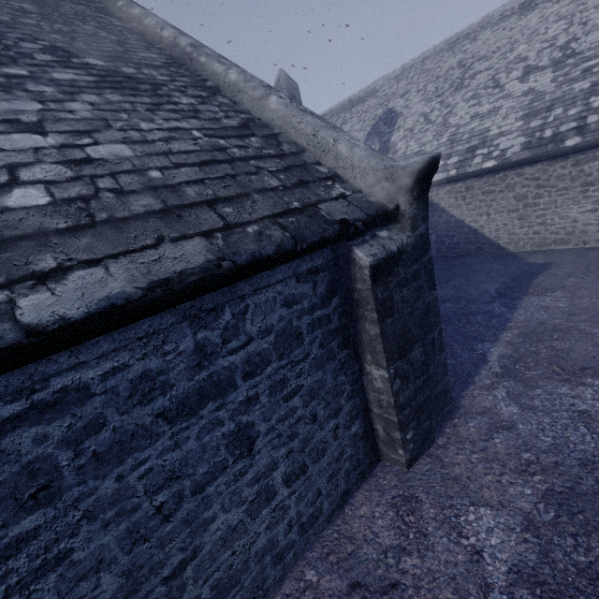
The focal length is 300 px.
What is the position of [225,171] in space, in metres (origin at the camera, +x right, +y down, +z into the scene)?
(-0.70, -1.21, 2.83)

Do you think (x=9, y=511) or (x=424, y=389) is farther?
(x=424, y=389)

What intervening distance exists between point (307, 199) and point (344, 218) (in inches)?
16.2

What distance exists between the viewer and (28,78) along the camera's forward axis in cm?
296

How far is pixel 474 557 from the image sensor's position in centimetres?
253

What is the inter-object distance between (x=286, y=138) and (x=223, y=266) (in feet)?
8.11

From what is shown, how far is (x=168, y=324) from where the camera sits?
1990 millimetres

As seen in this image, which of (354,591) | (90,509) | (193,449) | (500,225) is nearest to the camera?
(90,509)

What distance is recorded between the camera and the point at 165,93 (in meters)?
3.62

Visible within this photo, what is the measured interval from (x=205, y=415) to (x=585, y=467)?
3.73 meters

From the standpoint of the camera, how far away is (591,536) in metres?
2.46

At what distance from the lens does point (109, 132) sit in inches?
107

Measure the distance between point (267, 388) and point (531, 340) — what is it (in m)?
5.09

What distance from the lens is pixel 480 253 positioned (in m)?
11.0

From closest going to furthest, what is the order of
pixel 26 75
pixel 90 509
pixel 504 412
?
pixel 90 509, pixel 26 75, pixel 504 412

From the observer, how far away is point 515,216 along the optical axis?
983cm

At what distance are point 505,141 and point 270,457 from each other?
38.9 feet

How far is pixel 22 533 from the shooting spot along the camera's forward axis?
155cm

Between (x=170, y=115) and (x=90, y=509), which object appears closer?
(x=90, y=509)

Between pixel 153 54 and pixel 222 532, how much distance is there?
19.6 ft

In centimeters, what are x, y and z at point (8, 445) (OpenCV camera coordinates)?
(-146, 74, 150)

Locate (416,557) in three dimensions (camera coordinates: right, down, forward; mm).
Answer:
(1027, 2272, 2639)

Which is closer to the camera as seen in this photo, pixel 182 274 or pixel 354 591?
pixel 182 274
